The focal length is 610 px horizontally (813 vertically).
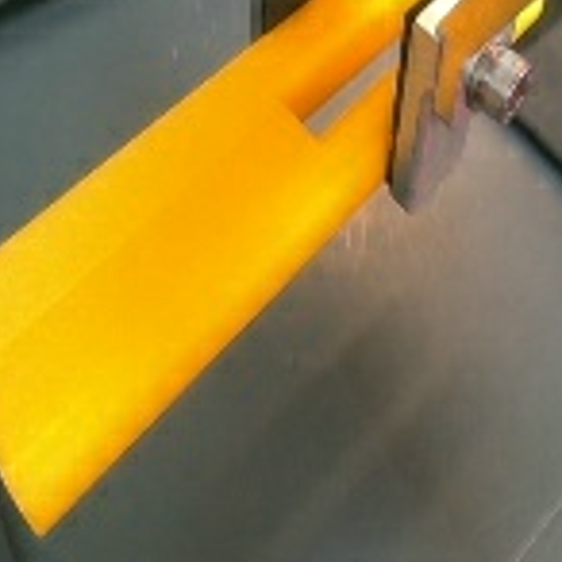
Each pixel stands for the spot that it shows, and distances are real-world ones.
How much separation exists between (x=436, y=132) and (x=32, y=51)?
8.01 inches

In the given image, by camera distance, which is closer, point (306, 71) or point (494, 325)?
point (306, 71)

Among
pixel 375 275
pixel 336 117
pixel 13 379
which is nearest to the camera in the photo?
pixel 13 379

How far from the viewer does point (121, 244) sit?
0.375ft

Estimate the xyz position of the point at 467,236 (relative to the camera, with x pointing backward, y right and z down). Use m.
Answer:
(-0.216, 0.068, -0.012)

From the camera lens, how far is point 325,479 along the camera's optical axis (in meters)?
0.18

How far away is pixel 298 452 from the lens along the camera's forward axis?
18.5cm

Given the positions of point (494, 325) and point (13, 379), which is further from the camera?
point (494, 325)

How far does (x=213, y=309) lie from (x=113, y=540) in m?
0.09

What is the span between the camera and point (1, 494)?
18.1cm

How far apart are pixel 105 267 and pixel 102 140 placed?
0.448 feet

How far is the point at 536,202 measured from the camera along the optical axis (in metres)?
0.22

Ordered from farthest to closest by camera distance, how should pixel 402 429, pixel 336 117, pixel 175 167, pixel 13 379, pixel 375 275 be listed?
pixel 336 117 → pixel 375 275 → pixel 402 429 → pixel 175 167 → pixel 13 379

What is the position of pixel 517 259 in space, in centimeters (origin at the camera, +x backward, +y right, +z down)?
(-21.2, 8.5, -0.6)

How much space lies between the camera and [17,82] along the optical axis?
25.0 centimetres

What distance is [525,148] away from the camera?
0.765 feet

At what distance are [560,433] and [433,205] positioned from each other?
74 mm

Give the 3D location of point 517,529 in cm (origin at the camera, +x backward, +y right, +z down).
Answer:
(-17.4, 6.8, 5.4)

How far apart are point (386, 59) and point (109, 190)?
166mm

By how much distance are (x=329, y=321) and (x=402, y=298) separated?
26mm

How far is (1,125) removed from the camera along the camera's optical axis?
0.791 feet

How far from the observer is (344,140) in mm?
130

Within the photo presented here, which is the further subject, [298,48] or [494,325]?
[494,325]
